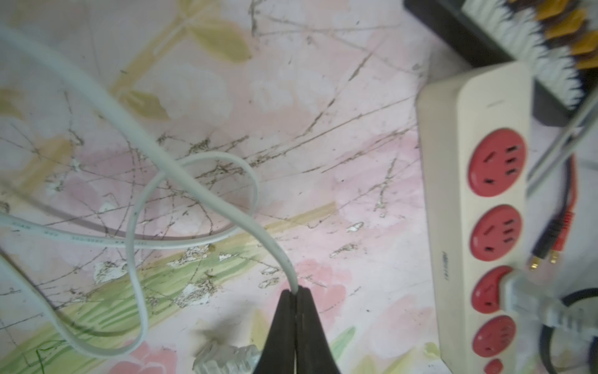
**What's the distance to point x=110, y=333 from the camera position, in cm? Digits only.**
13.8

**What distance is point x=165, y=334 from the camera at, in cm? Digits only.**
14.5

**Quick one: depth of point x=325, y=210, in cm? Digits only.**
14.1

